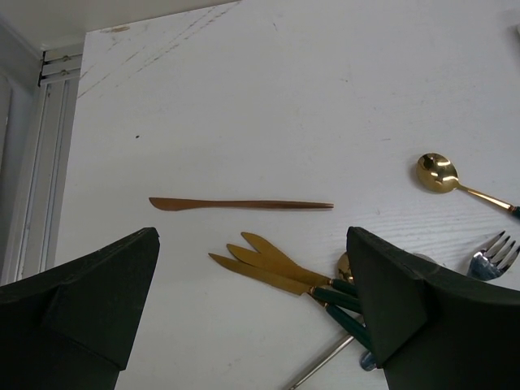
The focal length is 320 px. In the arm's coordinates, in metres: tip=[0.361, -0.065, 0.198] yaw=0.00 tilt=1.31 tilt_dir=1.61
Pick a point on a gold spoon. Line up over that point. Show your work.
Gold spoon: pixel (437, 175)
Spot straight below the gripper: (280, 289)
Gap right in the picture ≈ 0.164 m
Gap up in the picture ≈ 0.106 m
Picture right, in the arm's axes = (cos(yaw), sin(yaw)) = (cos(0.00), sin(0.00)) = (1.000, 0.000)
Picture up, in the arm's axes = (-sin(yaw), cos(yaw)) = (0.000, 1.000)
Move = gap right · picture right + gap up · picture up = 0.164 · (1.000, 0.000) + 0.106 · (0.000, 1.000) = (0.164, 0.106) m
Target = tip + move = (0.361, -0.065) + (0.164, 0.106) = (0.525, 0.041) m
Distance to move = √(0.164² + 0.106²) = 0.195 m
Lined up before moving (within 0.02 m)? 0.195 ≥ 0.02, so no
